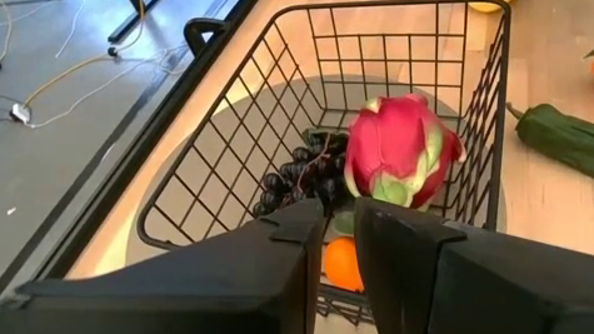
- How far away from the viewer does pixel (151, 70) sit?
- 2.250 metres
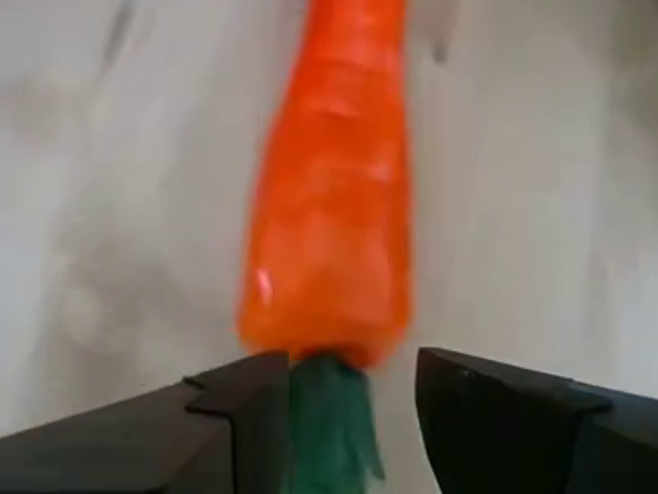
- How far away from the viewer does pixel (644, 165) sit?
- 0.174 metres
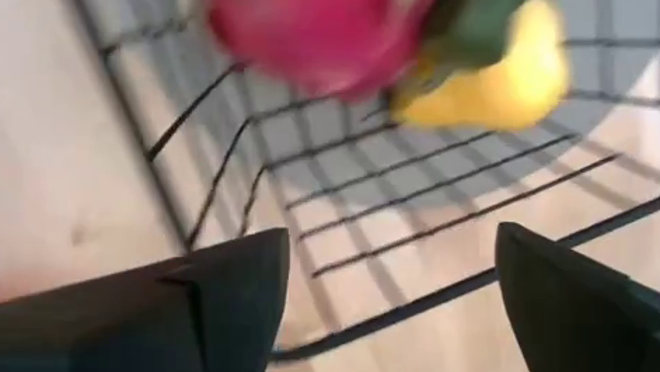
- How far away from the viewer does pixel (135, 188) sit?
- 0.246 metres
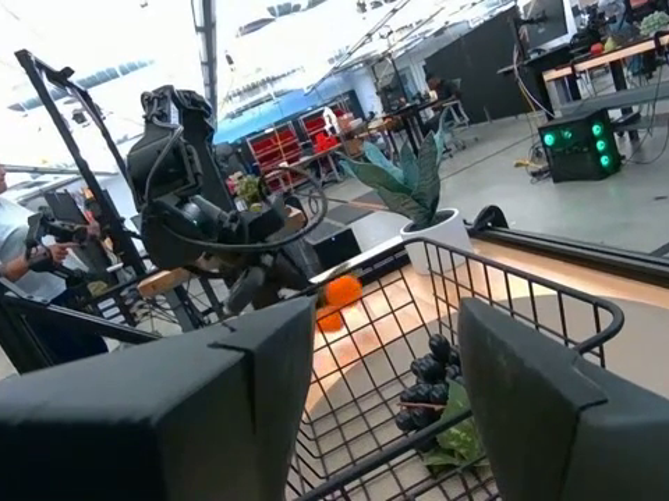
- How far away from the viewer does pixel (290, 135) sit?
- 5.197 metres
